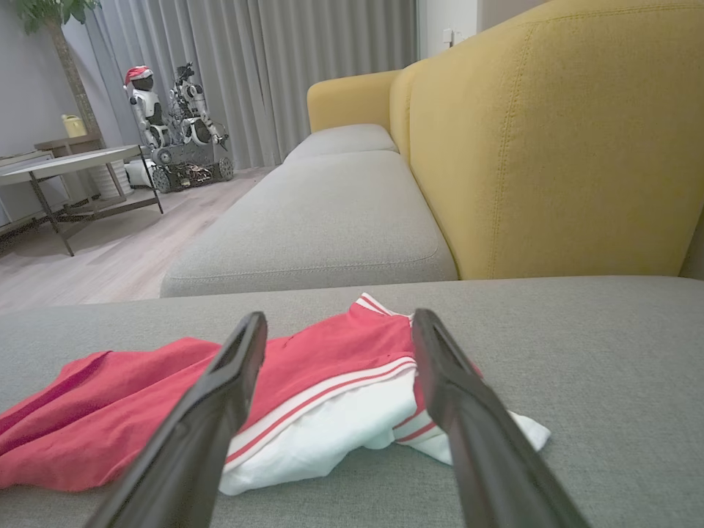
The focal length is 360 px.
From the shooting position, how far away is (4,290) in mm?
1544

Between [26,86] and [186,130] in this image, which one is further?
[186,130]

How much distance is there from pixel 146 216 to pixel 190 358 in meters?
2.563

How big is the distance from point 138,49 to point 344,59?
195.1cm

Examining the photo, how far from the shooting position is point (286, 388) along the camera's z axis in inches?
9.40

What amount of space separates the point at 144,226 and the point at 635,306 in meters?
2.461

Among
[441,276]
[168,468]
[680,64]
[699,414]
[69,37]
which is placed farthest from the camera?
[69,37]

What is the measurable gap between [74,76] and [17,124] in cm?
70.3

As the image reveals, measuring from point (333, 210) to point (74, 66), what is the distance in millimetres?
3375

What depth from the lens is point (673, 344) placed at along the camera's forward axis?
0.311 m

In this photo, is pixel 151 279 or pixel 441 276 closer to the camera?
pixel 441 276

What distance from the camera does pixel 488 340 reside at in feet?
1.080

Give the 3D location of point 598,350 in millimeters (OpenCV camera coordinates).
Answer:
(210, 74, 308)

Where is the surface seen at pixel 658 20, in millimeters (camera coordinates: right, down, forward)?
(352, -280, 433)

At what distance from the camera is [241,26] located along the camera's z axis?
334.1cm

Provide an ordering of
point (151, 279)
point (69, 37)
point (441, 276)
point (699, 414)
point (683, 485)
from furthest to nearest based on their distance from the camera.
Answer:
point (69, 37) > point (151, 279) > point (441, 276) > point (699, 414) > point (683, 485)

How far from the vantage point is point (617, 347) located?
1.020 ft

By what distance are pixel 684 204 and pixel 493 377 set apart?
42.9 centimetres

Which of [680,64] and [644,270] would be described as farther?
[644,270]

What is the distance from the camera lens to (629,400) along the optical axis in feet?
0.842

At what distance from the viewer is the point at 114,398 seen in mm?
261

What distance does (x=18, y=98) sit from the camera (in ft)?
8.051

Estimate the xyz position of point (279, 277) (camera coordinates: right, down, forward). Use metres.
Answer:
(-0.127, 0.024, 0.628)
